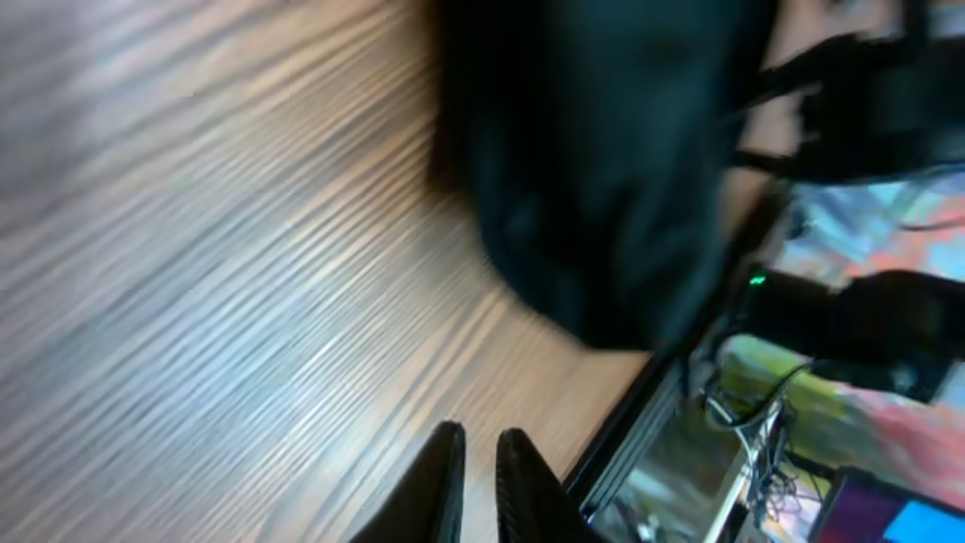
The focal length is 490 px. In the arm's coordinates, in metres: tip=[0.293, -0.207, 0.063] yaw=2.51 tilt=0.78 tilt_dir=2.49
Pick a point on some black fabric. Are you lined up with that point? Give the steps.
Black fabric: at (594, 85)
Where the gripper would land if it went straight down: (301, 304)
Offset right in the image ≈ 0.090 m
Offset up in the image ≈ 0.058 m
Image right, in the arm's axes = (cos(yaw), sin(yaw)) = (cos(2.51), sin(2.51)) = (-0.807, 0.590)
Image up, in the arm's axes = (-sin(yaw), cos(yaw)) = (-0.590, -0.807)
Move = offset right × image right + offset up × image up = 0.090 × (-0.807, 0.590) + 0.058 × (-0.590, -0.807) = (-0.107, 0.006) m
Target = tip + move = (0.293, -0.207) + (-0.107, 0.006) = (0.186, -0.201) m
Distance to move = √((-0.107)² + 0.006²) = 0.107 m
Lined up (within 0.02 m)? 0.107 ≥ 0.02, so no
